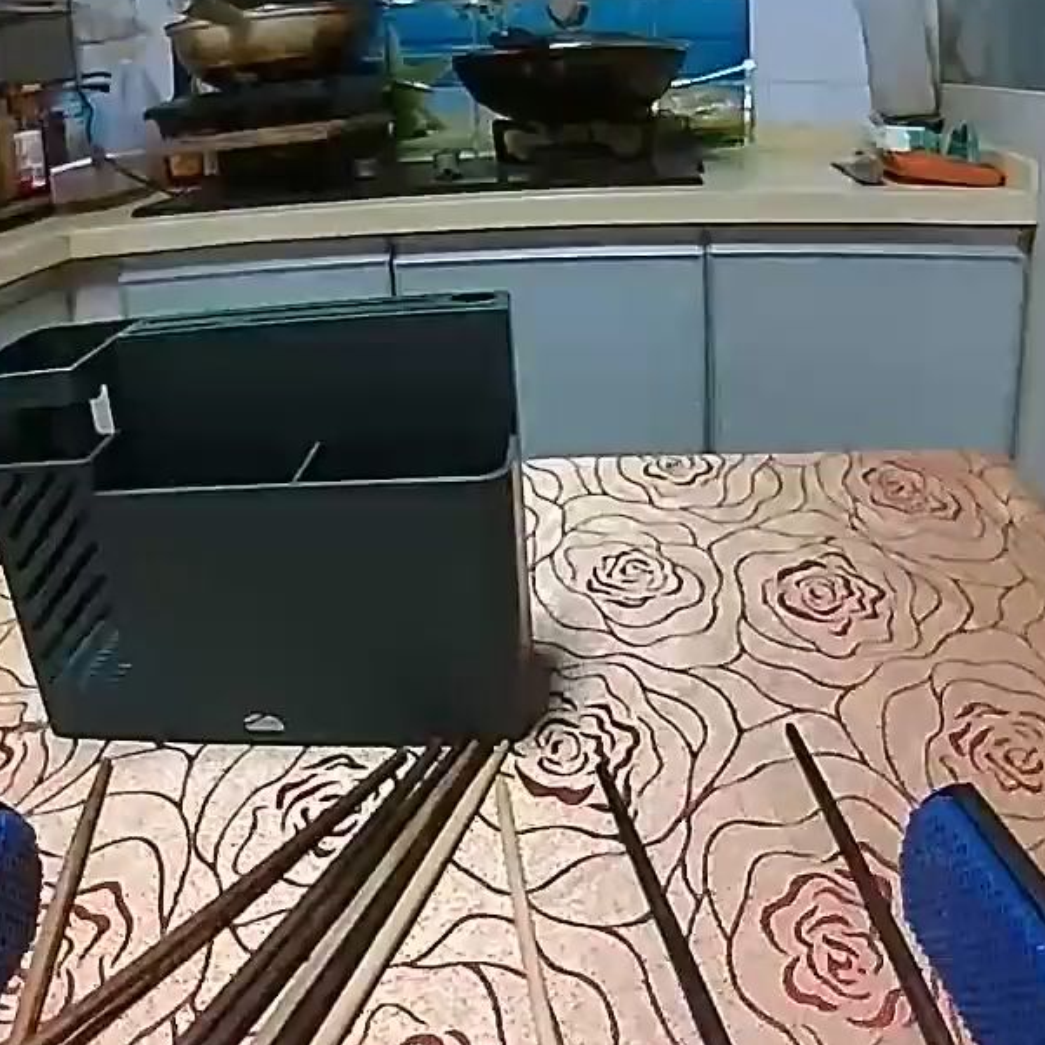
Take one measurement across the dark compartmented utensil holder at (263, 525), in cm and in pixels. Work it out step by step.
True size: about 17.0 cm
Edge pixels: (233, 313), (265, 740)
Size in pixels = sqrt((265 - 233)^2 + (740 - 313)^2) = 428 px
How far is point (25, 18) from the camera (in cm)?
154.4
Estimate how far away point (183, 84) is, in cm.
166.4
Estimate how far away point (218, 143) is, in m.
1.301
